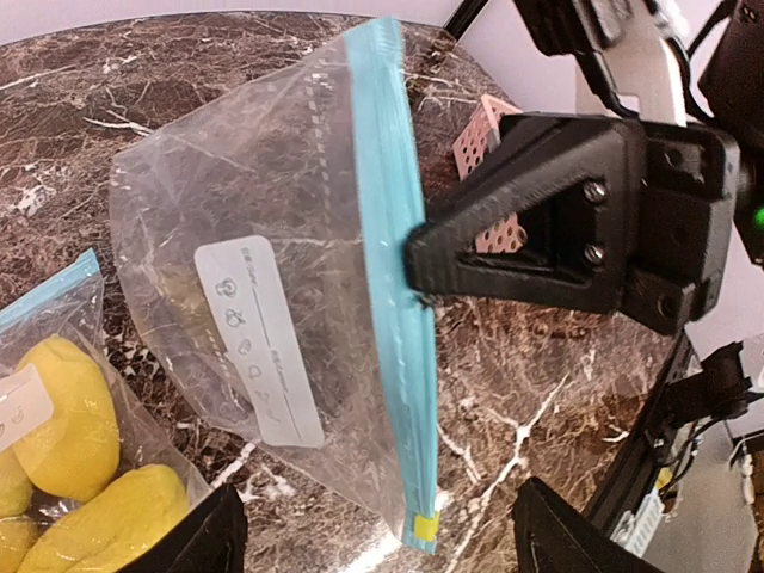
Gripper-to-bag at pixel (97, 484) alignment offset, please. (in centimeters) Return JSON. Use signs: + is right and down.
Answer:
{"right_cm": -13.8, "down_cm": 6.4}
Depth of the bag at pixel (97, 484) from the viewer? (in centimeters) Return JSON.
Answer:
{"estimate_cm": 15.4}
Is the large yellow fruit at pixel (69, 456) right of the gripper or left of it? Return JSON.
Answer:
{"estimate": "left"}
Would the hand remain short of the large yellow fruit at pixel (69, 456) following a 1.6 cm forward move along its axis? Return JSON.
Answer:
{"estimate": true}
